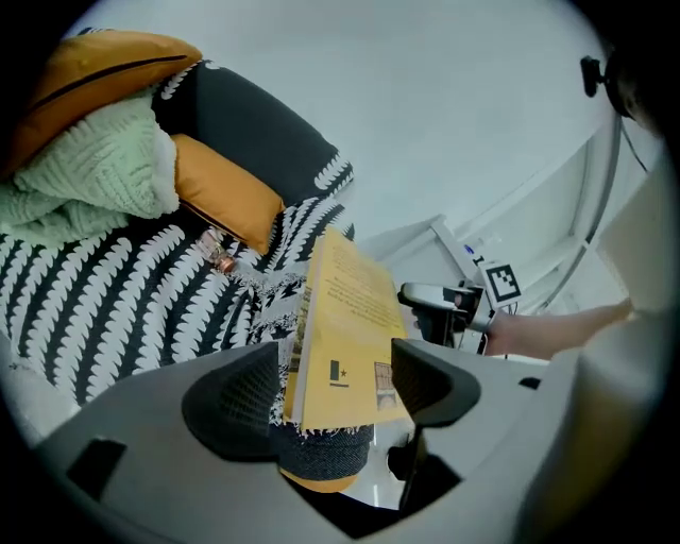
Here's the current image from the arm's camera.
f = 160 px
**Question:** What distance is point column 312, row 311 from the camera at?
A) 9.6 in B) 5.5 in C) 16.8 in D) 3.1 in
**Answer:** B

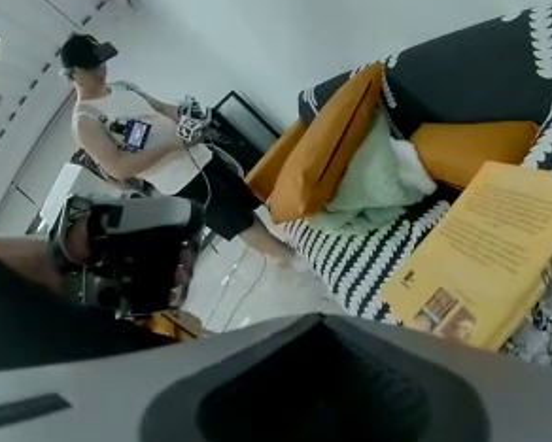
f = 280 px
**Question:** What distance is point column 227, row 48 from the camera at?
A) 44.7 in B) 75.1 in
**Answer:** B

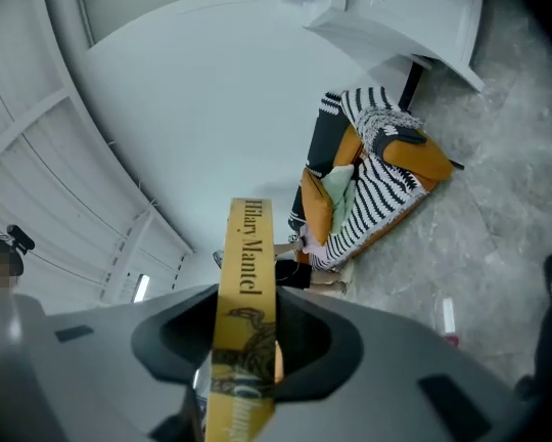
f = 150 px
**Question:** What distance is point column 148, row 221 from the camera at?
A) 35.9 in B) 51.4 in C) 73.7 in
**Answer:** C

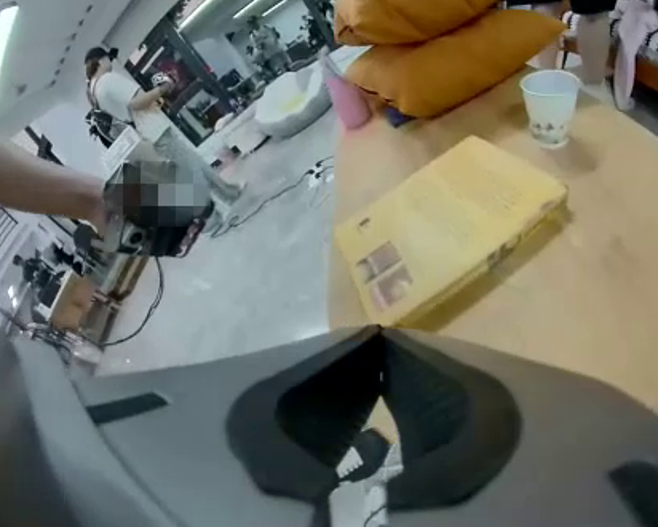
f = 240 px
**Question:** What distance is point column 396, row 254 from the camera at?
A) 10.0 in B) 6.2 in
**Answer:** A

